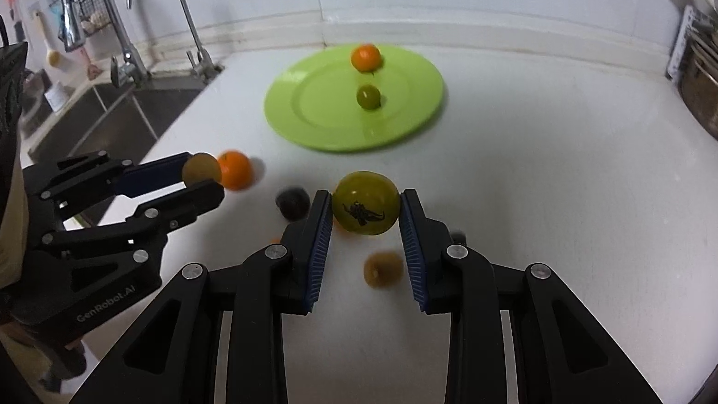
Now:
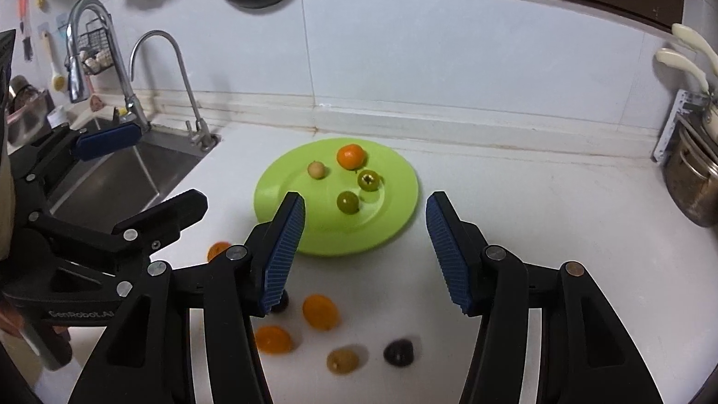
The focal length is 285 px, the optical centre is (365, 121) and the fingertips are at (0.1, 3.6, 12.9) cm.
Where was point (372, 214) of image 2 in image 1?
[394, 109]
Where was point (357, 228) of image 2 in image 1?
[379, 121]
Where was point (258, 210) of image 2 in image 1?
[269, 118]
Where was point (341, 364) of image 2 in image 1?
[382, 270]
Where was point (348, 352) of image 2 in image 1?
[390, 254]
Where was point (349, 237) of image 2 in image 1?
[371, 131]
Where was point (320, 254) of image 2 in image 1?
[342, 148]
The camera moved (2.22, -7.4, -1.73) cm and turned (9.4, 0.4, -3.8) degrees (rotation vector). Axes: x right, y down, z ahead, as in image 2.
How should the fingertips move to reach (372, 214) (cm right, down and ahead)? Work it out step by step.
Match in image 1: (394, 109)
Lens distortion: too large to triangulate
Depth by eye ≈ 33.7 cm
Right of the camera ≈ 0.9 cm
Down from the camera ≈ 11.5 cm
From the fingertips = (right, down, depth) − fingertips = (0.9, 11.5, 33.7) − (0.1, 3.6, 12.9) = (0.8, 7.9, 20.8) cm
Would closing now pinch that exact spot? no
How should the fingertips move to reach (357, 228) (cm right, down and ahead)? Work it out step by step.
Match in image 1: (379, 121)
Lens distortion: too large to triangulate
Depth by eye ≈ 32.0 cm
Right of the camera ≈ -0.9 cm
Down from the camera ≈ 12.7 cm
From the fingertips = (right, down, depth) − fingertips = (-0.9, 12.7, 32.0) − (0.1, 3.6, 12.9) = (-1.0, 9.1, 19.1) cm
Would closing now pinch that exact spot? no
